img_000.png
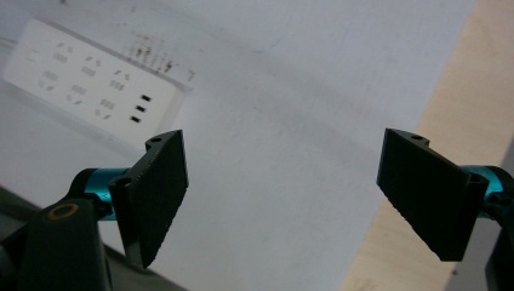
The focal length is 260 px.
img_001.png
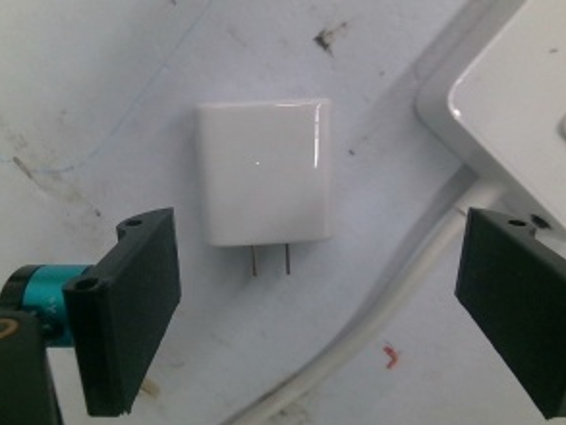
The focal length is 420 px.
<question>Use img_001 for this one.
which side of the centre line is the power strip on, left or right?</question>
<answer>right</answer>
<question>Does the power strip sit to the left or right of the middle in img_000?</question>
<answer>left</answer>
